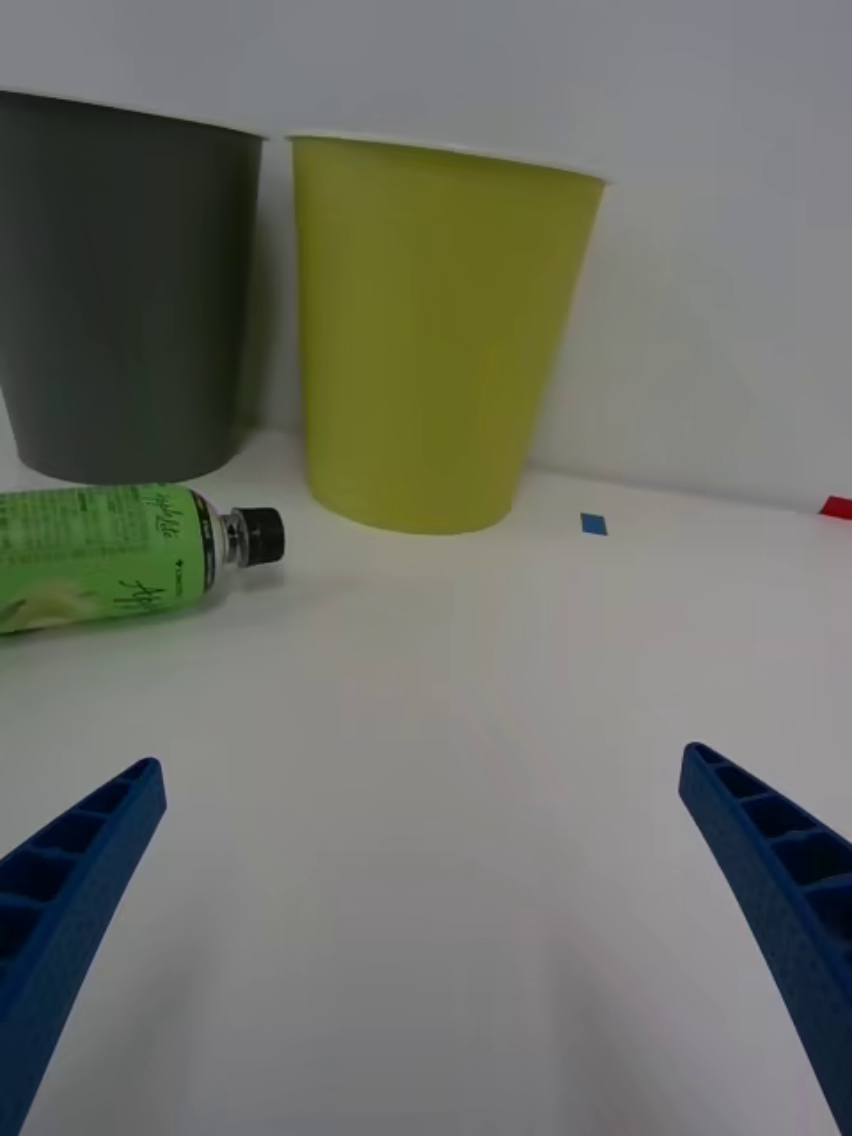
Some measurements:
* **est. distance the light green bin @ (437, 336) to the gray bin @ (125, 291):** 19.4 cm
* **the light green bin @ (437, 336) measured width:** 17.2 cm
